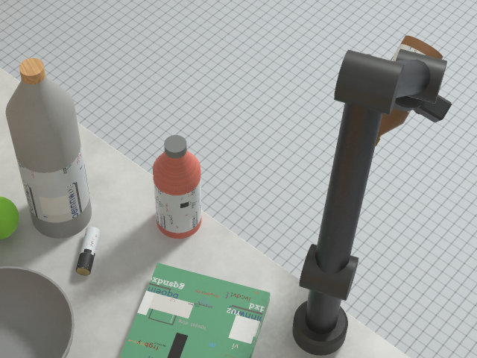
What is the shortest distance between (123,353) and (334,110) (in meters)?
1.560

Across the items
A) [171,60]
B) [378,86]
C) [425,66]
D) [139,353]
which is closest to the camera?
[378,86]

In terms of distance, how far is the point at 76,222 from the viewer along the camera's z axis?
1463mm

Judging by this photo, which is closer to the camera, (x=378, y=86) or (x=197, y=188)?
(x=378, y=86)

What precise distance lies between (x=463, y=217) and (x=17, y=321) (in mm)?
1478

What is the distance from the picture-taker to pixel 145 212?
59.37 inches

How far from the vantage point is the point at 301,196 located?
2612mm

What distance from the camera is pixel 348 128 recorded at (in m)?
1.101

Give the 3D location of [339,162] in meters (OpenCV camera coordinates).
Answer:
(0.112, -0.019, 1.135)

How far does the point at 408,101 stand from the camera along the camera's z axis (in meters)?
1.355

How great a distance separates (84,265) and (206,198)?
1.187 meters

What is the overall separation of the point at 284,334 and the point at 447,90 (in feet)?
5.269

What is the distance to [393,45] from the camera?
294.4 centimetres

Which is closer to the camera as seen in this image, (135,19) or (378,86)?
(378,86)

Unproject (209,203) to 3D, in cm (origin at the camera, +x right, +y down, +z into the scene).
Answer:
(-7.3, 6.3, 259.3)

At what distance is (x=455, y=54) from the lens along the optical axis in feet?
9.602

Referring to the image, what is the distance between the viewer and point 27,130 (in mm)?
1291
